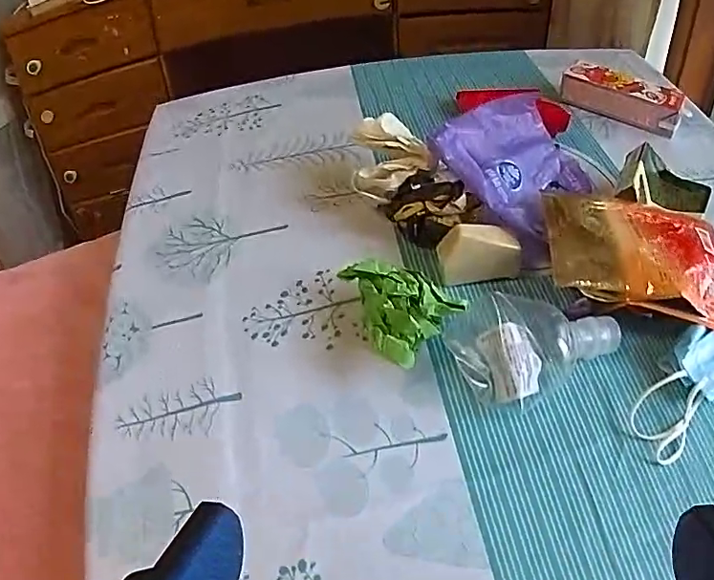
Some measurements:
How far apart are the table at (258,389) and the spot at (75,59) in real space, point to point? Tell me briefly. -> Roughly 1.073 m in a straight line.
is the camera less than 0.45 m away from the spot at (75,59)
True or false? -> false
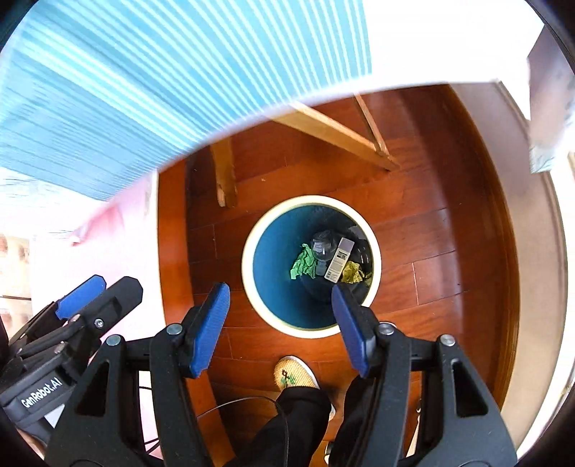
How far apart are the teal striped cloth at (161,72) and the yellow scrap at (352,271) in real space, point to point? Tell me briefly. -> Roughly 0.551 m in a straight line.
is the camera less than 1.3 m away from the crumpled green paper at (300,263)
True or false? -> true
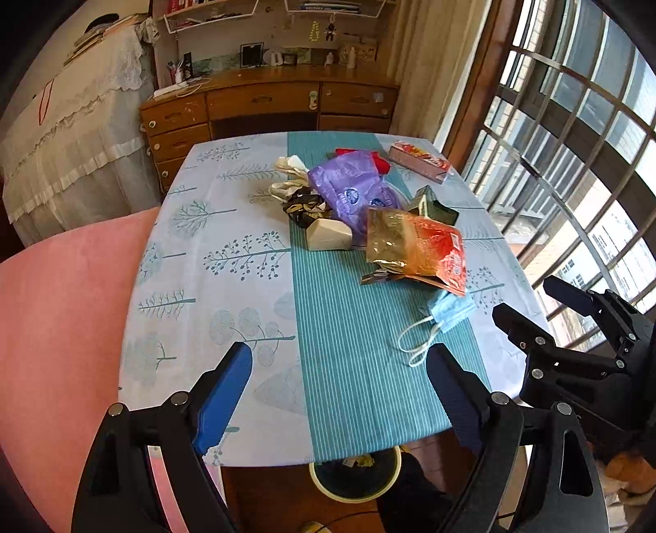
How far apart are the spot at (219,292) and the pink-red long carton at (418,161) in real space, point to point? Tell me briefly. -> Roughly 0.470 m in a straight line.
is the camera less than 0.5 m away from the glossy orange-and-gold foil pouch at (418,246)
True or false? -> true
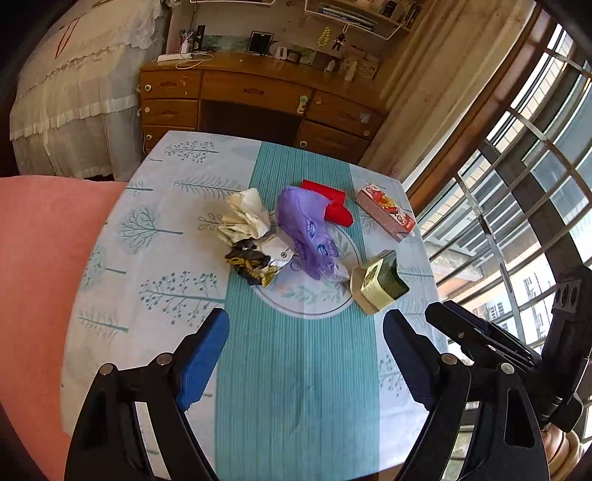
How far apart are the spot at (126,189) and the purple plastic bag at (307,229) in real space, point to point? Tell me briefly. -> Roughly 0.367 m in a straight line.
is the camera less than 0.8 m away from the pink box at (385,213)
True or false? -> true
